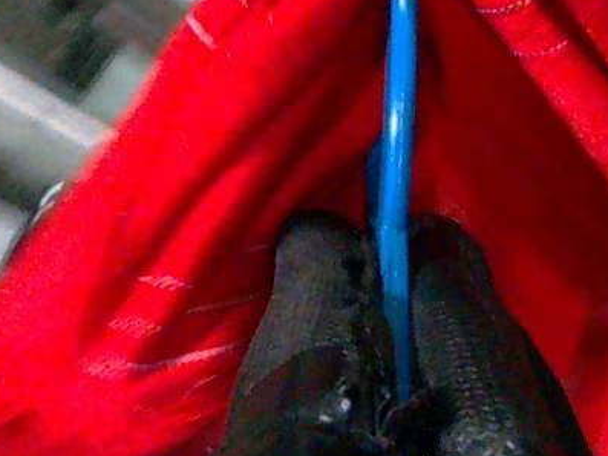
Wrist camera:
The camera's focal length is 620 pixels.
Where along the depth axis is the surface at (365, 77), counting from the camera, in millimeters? 92 millimeters, roughly.
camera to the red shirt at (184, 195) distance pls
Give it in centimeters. It's 9.0 centimeters away.
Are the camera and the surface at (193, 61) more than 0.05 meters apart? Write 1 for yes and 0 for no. 1
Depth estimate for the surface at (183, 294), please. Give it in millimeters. The surface at (183, 294) sits about 92 millimeters away.
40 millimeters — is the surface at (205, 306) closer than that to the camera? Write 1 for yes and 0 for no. 0
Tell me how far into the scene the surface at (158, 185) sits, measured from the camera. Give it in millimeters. 90 millimeters.
